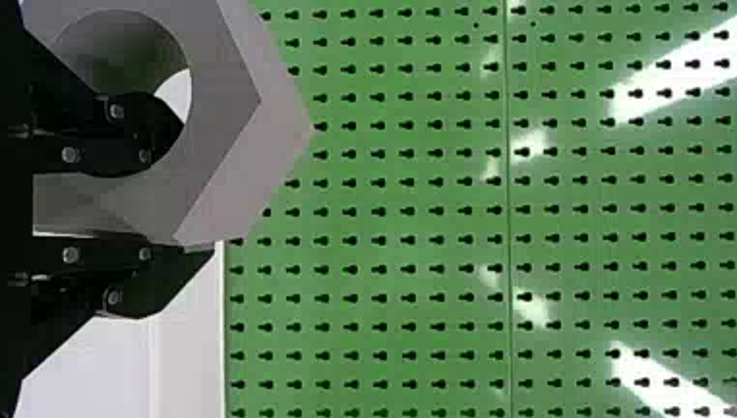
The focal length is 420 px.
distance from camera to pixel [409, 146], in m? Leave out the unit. 0.718
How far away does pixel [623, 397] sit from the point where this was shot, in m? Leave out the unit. 0.684
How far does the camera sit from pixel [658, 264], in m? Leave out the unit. 0.688
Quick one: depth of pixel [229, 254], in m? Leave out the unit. 0.731
